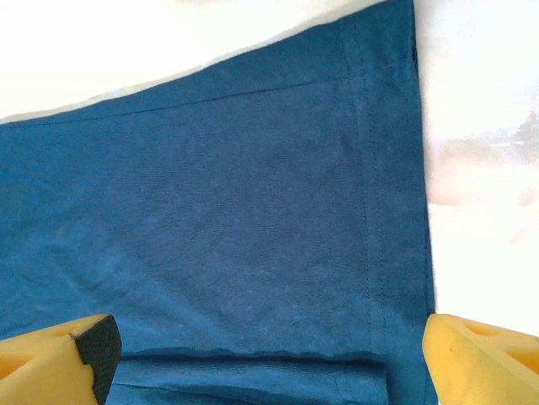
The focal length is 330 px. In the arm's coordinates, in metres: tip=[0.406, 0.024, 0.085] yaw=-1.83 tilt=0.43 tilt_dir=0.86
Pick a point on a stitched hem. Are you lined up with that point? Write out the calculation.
Stitched hem: pixel (375, 211)
Going straight down, the gripper lands at: (329, 241)
Gap right in the image ~ 0.020 m
Gap up in the image ~ 0.018 m
Image right, in the arm's axes = (cos(yaw), sin(yaw)) = (cos(-1.83), sin(-1.83)) = (-0.256, -0.967)
Image up, in the arm's axes = (-sin(yaw), cos(yaw)) = (0.967, -0.256)
Move = gap right * image right + gap up * image up = 0.020 * (-0.256, -0.967) + 0.018 * (0.967, -0.256) = (0.012, -0.024) m
Target = tip + move = (0.406, 0.024) + (0.012, -0.024) = (0.418, 0.000) m
Distance to move = sqrt(0.012**2 + (-0.024)**2) = 0.027 m
Lined up (within 0.02 m)? 0.027 >= 0.02, so no
